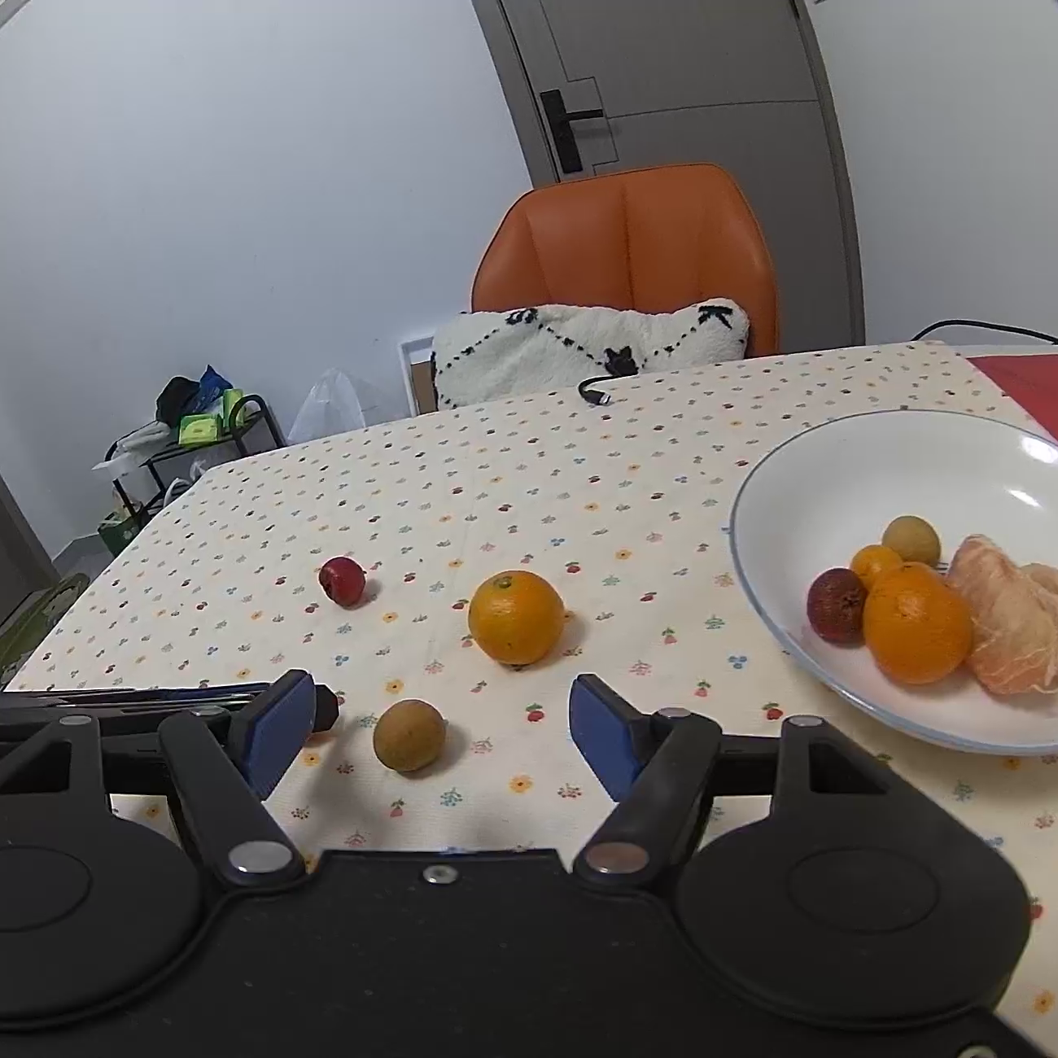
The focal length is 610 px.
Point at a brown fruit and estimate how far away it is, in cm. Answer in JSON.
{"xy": [409, 735], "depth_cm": 21.1}
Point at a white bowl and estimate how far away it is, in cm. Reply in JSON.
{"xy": [855, 456], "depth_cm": 24.7}
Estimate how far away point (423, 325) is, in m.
1.738
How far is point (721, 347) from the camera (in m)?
0.689
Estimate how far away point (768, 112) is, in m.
1.152
